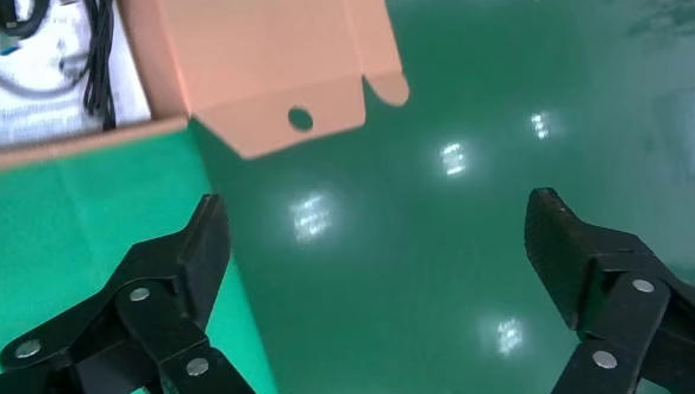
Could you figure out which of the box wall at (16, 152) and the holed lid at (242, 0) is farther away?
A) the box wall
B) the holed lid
B)

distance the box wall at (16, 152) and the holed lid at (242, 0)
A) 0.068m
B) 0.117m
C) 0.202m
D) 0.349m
C)

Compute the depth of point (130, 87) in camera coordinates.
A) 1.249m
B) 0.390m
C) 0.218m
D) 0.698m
B)

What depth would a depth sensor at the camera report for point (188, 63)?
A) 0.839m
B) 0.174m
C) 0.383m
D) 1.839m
C)

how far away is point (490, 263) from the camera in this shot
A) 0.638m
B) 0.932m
A)

